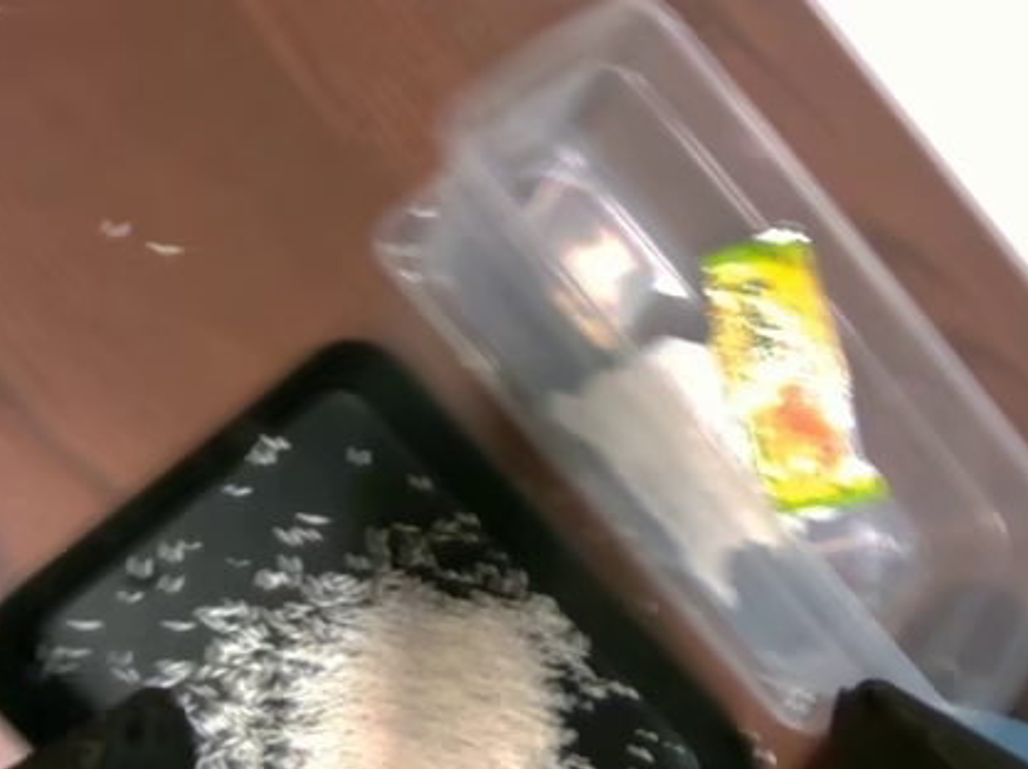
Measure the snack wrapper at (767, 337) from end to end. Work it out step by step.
Physical size ≈ 13.2 cm
Opposite edges: (738, 245), (821, 508)
Apparent size = √((821 − 738)² + (508 − 245)²) = 276 px
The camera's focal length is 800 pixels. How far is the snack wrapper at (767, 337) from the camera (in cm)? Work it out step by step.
Distance from the camera = focal length × physical size / apparent size = 800 × 13.2 / 276 = 38.3 cm
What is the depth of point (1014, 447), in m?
0.360
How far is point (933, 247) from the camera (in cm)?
52.6
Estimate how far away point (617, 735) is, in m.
0.364
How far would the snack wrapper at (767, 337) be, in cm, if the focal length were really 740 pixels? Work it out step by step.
Distance from the camera = focal length × physical size / apparent size = 740 × 13.2 / 276 = 35.4 cm
